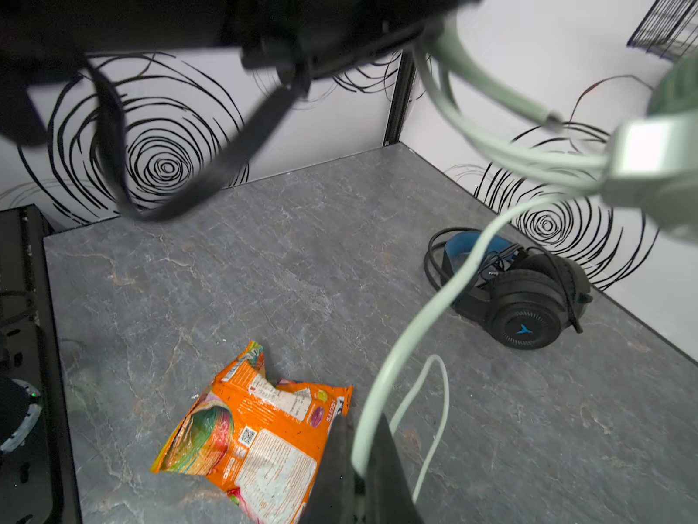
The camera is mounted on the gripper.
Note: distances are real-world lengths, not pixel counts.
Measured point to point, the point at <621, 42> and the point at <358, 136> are 499 millimeters apart.
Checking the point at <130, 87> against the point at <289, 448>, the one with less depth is the point at <289, 448>.
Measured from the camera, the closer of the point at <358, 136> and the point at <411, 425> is the point at <411, 425>.
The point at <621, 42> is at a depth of 420 millimeters.
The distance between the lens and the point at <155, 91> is 453 millimeters.
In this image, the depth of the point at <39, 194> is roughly 446 millimeters.
